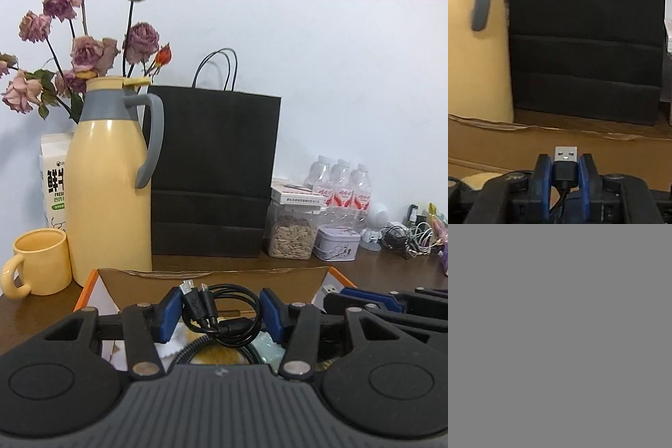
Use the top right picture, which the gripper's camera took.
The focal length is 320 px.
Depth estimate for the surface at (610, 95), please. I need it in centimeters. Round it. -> 49 cm
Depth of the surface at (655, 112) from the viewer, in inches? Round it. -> 19 in
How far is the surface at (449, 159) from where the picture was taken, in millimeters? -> 384 mm
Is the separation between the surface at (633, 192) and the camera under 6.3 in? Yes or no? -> yes
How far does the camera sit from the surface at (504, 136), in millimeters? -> 347 mm
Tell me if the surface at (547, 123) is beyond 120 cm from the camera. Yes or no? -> no
